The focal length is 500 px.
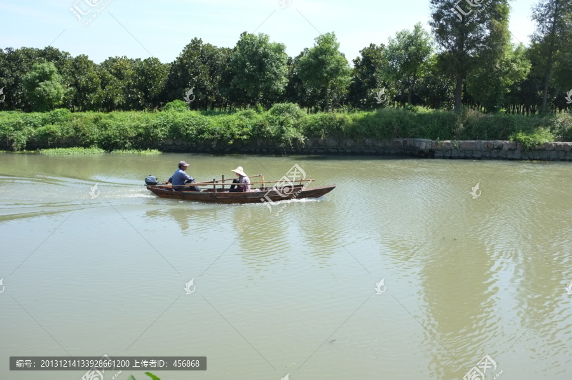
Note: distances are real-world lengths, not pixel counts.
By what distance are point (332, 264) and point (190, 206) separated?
5687 mm

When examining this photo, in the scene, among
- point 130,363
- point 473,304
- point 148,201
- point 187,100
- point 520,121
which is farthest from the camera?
point 187,100

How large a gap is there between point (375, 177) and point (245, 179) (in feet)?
19.9

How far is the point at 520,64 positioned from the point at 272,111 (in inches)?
530

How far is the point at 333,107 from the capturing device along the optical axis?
34.6 meters

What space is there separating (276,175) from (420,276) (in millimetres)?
10362

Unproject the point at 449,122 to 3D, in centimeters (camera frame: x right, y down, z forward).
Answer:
(818, -338, 2520)

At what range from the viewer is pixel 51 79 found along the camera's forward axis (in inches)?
1240

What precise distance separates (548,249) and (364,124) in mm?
16351

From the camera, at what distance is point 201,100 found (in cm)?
3472

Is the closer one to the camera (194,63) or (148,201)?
(148,201)

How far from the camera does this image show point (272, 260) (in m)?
9.05

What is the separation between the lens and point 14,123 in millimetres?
26969

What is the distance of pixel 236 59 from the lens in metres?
29.5

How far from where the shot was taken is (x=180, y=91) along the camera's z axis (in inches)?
1286

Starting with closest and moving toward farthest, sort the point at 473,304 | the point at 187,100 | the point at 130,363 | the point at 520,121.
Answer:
the point at 130,363 → the point at 473,304 → the point at 520,121 → the point at 187,100

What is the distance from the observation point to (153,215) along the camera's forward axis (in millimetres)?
12508

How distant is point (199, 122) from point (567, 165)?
678 inches

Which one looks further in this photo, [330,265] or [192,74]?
[192,74]

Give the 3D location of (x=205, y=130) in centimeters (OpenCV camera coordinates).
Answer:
(-411, -304, 2580)

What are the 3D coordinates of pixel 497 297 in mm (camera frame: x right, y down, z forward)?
(3135, 1598, 7477)

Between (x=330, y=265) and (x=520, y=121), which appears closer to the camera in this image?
(x=330, y=265)

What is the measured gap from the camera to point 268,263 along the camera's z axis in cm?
889
